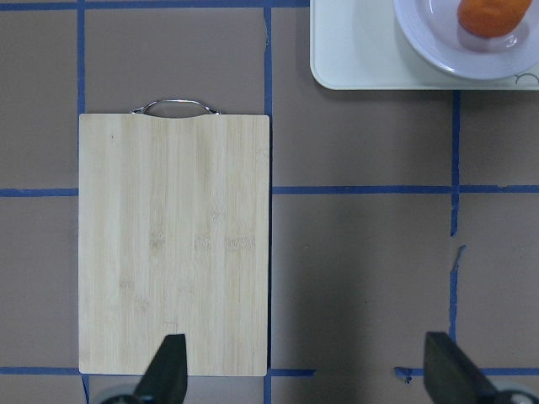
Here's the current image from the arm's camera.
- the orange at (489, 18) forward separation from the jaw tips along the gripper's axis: 30.5 centimetres
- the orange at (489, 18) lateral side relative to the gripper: Right
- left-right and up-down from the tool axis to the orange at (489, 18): Right: 22.9 centimetres, up: 23.2 centimetres
